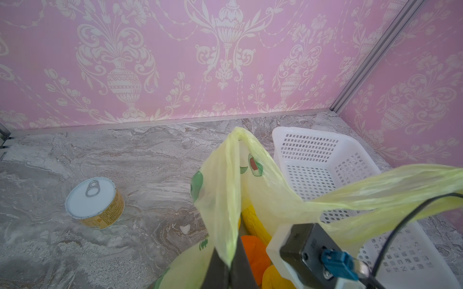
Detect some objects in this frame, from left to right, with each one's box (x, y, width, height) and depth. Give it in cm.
- tin can: [65, 177, 60, 53], 29.3 cm
- white plastic basket: [272, 127, 189, 162], 53.3 cm

